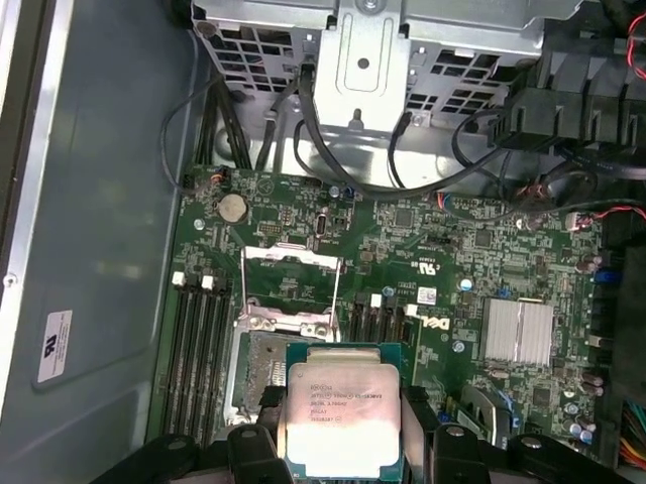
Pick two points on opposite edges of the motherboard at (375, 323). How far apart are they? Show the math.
Real size ≈ 29.8 cm
Endpoints: (167, 300), (586, 348)
Apparent size = √((586 − 167)² + (348 − 300)²) = 422 px
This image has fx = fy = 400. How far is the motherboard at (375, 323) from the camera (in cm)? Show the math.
Distance from the camera = focal length × real size / apparent size = 400 × 29.8 / 422 = 28.2 cm
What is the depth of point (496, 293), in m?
0.283
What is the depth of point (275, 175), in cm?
29.3
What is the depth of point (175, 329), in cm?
28.1
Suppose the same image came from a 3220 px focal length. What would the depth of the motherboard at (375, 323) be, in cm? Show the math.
Distance from the camera = focal length × real size / apparent size = 3220 × 29.8 / 422 = 227.4 cm
